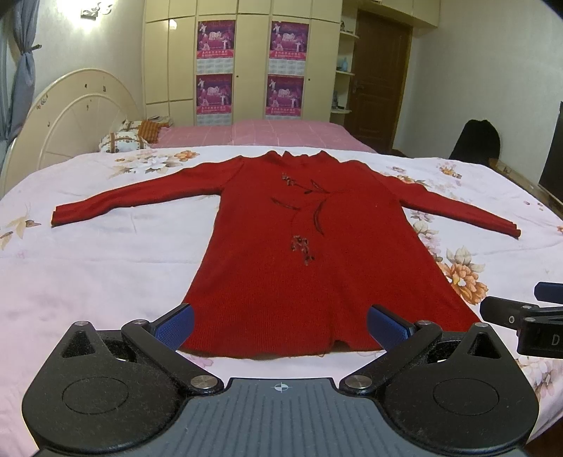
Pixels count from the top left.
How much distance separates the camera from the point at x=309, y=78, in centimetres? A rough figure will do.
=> Around 248 centimetres.
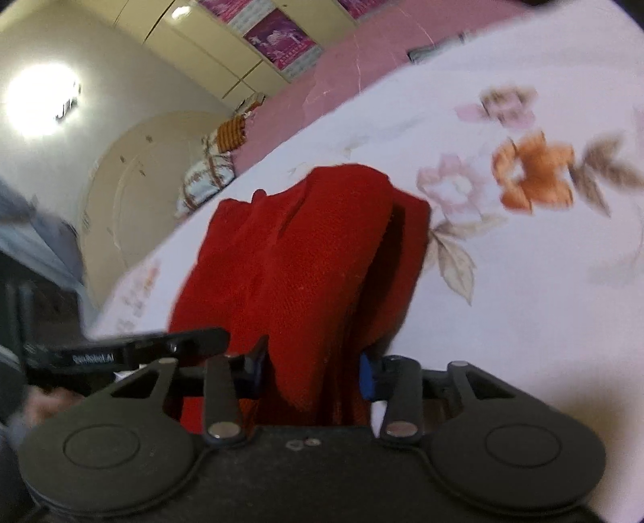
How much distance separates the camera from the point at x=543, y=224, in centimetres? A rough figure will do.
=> Around 10 centimetres.
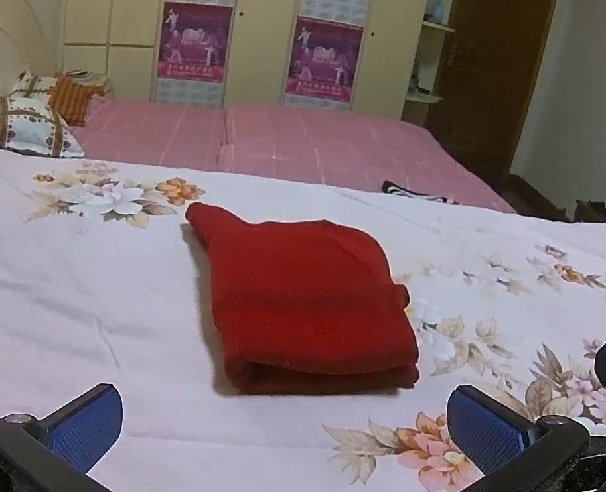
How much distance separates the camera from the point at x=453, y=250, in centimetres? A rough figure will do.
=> Around 70 centimetres.
